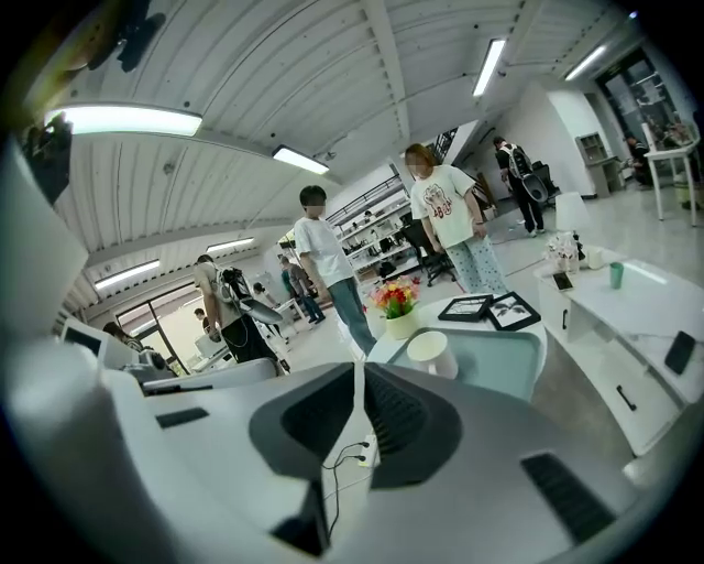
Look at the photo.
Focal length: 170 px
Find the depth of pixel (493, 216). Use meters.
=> 3.19 m
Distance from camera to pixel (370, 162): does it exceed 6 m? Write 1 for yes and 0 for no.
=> 0
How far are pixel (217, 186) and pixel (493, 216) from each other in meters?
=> 5.52 m
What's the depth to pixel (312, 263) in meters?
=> 1.21 m
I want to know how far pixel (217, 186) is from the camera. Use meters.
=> 1.84 m
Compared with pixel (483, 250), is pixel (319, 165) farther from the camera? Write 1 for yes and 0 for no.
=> 1
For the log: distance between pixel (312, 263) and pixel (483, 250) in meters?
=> 1.24 m
